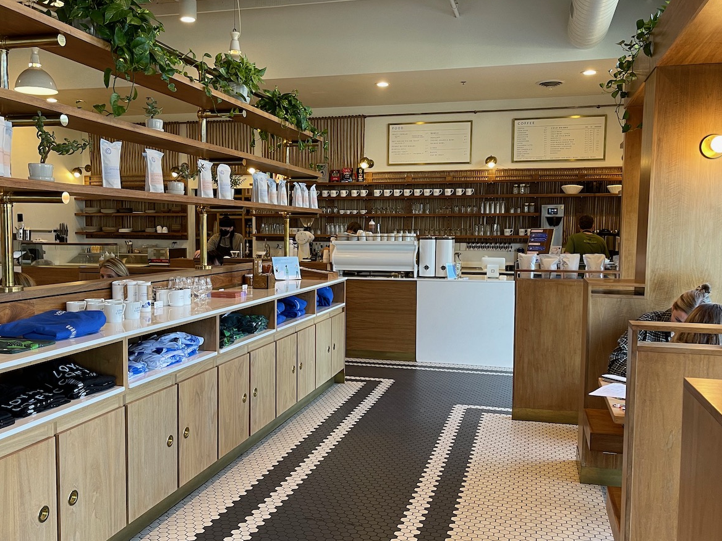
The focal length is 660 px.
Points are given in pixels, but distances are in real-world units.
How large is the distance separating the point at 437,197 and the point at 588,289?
242 inches

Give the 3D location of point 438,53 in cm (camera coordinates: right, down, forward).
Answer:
(95, -269, 824)

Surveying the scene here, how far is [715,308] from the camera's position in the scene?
320 centimetres

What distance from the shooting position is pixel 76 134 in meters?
12.1

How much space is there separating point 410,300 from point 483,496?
384cm

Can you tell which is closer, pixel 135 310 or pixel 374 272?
pixel 135 310

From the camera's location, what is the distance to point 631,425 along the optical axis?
103 inches

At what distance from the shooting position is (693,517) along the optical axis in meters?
1.59

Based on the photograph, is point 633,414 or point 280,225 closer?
point 633,414

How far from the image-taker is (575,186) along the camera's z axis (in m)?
9.95

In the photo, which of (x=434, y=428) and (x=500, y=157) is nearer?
(x=434, y=428)

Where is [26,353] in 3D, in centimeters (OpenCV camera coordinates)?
(-122, 30, 234)

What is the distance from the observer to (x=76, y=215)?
11.9m

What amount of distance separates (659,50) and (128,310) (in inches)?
138

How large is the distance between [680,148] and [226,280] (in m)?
3.39

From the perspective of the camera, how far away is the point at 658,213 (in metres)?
4.40

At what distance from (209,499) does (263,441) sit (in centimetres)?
106

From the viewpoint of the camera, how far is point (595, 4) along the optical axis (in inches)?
241

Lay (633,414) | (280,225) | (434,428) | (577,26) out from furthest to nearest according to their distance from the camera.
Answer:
1. (280,225)
2. (577,26)
3. (434,428)
4. (633,414)

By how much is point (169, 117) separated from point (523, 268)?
8497mm

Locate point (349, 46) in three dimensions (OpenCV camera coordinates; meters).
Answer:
(-0.15, -2.87, 8.50)

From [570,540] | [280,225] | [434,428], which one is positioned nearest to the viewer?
[570,540]

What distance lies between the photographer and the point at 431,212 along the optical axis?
10634 millimetres
